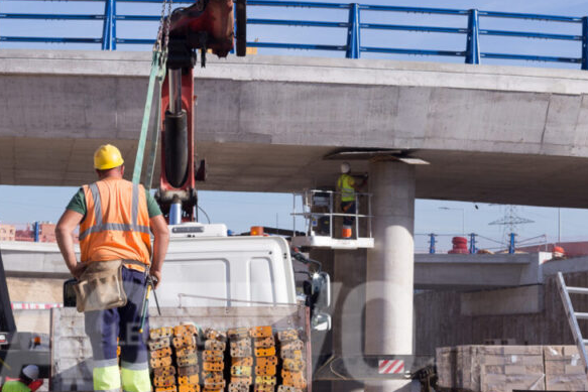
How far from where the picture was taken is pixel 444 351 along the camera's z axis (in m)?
22.1

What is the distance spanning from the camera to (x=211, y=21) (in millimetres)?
16766

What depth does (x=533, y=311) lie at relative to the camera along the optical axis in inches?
1544

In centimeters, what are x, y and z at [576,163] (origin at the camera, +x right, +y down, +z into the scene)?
(562, -66, 2409)

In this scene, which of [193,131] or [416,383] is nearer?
[193,131]

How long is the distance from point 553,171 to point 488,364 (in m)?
6.72

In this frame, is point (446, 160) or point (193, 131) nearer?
point (193, 131)

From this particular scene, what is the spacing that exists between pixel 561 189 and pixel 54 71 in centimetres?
1236

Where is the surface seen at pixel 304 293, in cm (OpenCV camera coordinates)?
(10, 99, 1219)

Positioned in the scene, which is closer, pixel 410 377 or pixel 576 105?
pixel 410 377

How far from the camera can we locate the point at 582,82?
22.8 meters

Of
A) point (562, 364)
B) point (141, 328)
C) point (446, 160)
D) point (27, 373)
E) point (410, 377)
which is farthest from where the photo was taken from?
point (446, 160)

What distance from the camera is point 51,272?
42.1m

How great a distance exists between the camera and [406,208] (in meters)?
25.2

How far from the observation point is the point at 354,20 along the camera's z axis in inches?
886

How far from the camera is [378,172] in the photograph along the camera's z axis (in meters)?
24.7

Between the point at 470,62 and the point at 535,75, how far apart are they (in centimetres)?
123

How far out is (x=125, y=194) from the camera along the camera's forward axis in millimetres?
7699

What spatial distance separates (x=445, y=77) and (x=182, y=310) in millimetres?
14318

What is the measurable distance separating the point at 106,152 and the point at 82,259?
2.35ft

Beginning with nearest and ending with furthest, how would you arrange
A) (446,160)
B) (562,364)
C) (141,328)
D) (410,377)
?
1. (141,328)
2. (410,377)
3. (562,364)
4. (446,160)

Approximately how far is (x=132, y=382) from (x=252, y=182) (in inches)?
811

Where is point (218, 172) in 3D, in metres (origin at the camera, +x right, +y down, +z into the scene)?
(-1.69, -0.52, 26.39)
